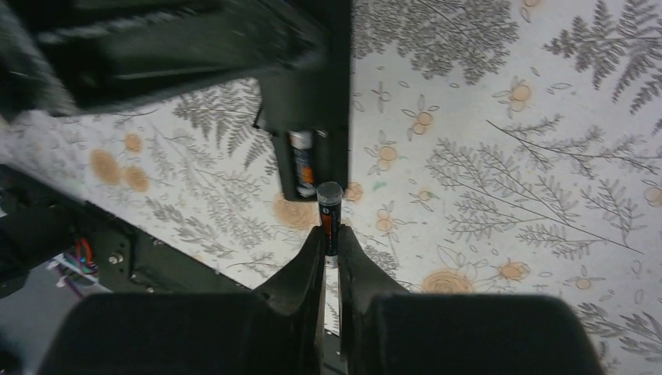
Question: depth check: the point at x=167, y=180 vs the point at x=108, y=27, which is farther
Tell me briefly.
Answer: The point at x=167, y=180, by depth.

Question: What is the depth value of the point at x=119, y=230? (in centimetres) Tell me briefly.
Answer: Roughly 37.3 cm from the viewpoint.

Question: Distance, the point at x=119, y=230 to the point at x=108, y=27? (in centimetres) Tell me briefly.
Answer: 34.5 cm

